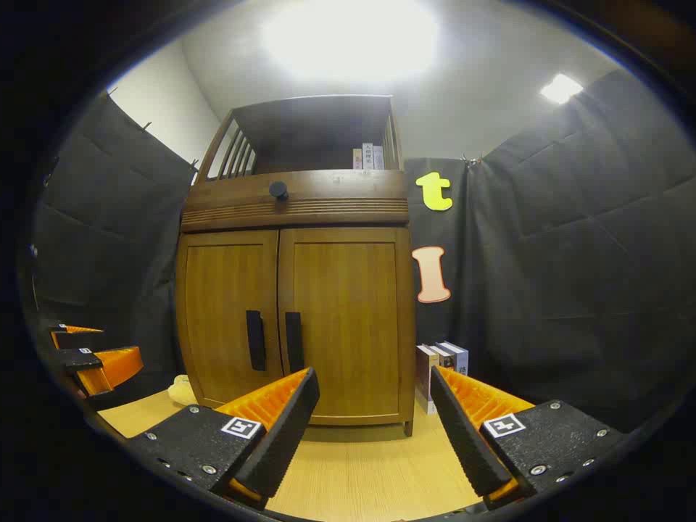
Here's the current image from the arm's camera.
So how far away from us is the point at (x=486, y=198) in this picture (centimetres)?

Estimated at 102.9 cm.

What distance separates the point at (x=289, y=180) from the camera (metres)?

Somewhere near 0.505 m.

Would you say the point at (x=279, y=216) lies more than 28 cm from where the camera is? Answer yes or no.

yes

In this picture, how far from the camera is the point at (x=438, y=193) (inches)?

The depth is 48.8 in.

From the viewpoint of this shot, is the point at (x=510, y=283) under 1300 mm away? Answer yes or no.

yes

